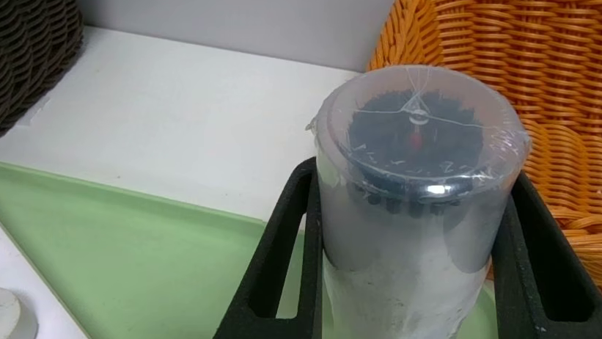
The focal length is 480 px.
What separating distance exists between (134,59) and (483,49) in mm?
268

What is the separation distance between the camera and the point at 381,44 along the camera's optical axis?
24.4cm

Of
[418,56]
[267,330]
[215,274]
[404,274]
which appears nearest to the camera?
[267,330]

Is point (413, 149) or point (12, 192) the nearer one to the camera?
point (413, 149)

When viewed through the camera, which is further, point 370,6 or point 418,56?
point 370,6

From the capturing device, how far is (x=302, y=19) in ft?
1.166

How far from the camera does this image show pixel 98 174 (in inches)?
12.20

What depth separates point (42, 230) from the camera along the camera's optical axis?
27.3 cm

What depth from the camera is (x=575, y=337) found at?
7.3cm

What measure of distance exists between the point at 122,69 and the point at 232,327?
34.8 cm

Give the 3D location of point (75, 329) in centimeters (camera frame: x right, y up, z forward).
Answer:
(-8.7, -6.3, 19.4)

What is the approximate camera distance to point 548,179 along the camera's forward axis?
0.887 ft

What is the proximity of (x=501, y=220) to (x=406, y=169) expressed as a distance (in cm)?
3.0

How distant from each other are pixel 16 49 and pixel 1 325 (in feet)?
0.663

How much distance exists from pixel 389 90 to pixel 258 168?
202 millimetres

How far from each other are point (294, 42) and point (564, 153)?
8.25 inches

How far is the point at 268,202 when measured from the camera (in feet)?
0.943

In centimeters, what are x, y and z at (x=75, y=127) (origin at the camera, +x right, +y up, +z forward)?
(-15.0, 2.8, 34.4)

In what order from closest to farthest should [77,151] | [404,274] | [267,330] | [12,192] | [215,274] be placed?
[267,330]
[404,274]
[215,274]
[12,192]
[77,151]

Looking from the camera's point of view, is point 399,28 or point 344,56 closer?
point 399,28

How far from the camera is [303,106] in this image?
1.151 ft

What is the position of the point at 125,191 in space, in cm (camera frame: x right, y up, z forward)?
(-9.6, -1.2, 27.9)

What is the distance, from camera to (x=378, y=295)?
11.1 cm
